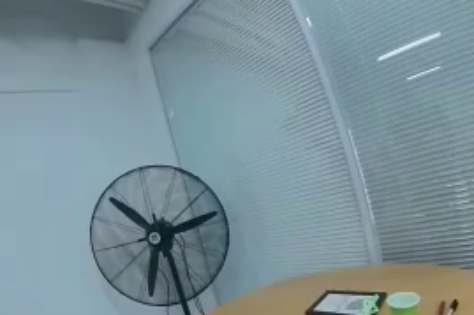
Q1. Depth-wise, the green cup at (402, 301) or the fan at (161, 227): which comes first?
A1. The green cup.

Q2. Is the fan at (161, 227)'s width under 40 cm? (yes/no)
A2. No.

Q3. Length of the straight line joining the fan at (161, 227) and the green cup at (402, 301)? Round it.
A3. 46 in.

